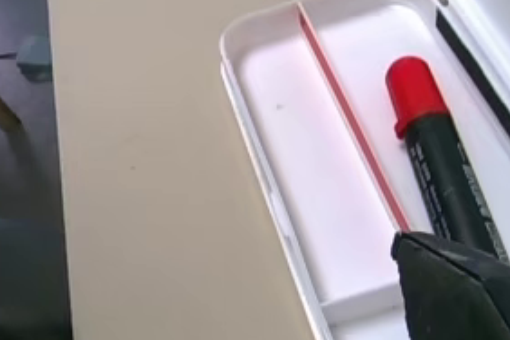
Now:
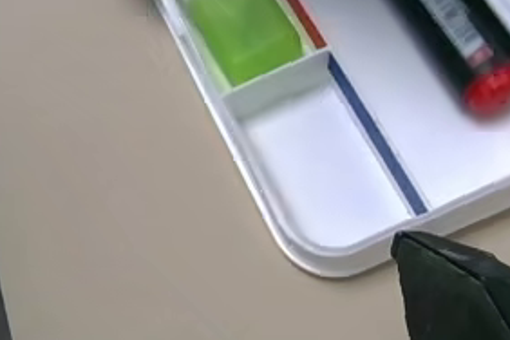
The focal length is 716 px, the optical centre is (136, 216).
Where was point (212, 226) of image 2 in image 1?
out of view
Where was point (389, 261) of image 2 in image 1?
out of view
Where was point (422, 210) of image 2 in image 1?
out of view
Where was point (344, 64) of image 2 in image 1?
hidden
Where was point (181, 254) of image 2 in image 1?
out of view
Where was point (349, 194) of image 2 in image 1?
out of view
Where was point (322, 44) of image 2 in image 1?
hidden
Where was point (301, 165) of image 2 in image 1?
out of view
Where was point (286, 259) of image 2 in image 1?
out of view
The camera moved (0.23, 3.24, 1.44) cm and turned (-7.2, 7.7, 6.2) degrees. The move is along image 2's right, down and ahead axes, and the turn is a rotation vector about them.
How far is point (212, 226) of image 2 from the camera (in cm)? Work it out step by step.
Match in image 1: out of view, so can't triangulate
Depth ≈ 21.4 cm
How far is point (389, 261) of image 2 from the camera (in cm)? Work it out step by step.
Match in image 1: out of view, so can't triangulate
Depth ≈ 19.8 cm
